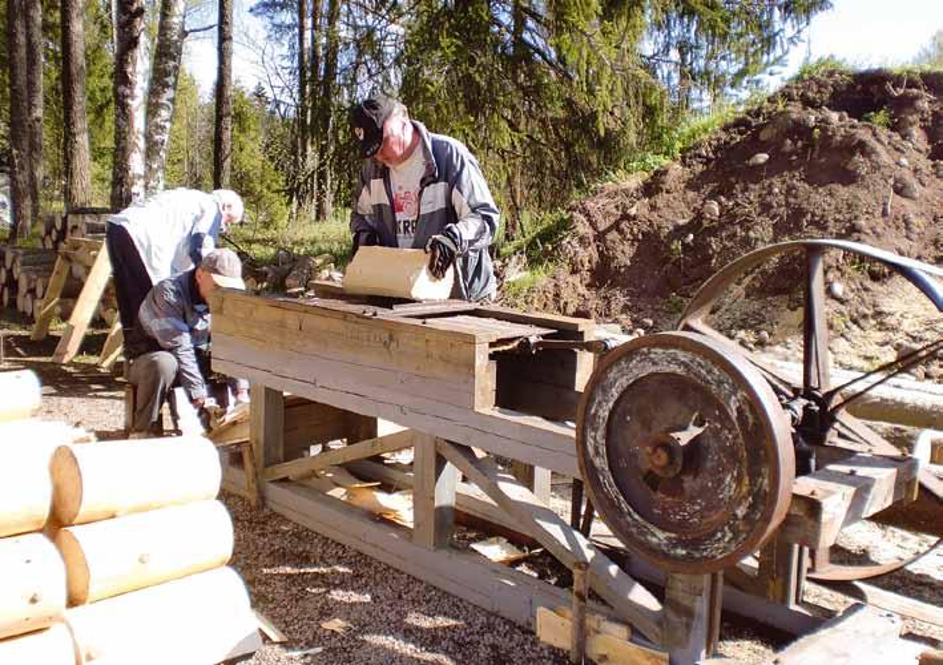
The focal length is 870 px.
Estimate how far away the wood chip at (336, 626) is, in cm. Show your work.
Opposite edges: (322, 622), (350, 629)
Actual size ≈ 12.1 cm
Size in the image = √((350 - 322)² + (629 - 622)²) = 29 px
Depth = focal length · actual size / size in the image = 870 · 12.1 / 29 = 363.0 cm
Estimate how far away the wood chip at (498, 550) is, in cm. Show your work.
Opposite edges: (469, 545), (527, 554)
Actual size ≈ 29.3 cm
Size in the image = √((527 - 469)² + (554 - 545)²) = 59 px
Depth = focal length · actual size / size in the image = 870 · 29.3 / 59 = 432.1 cm
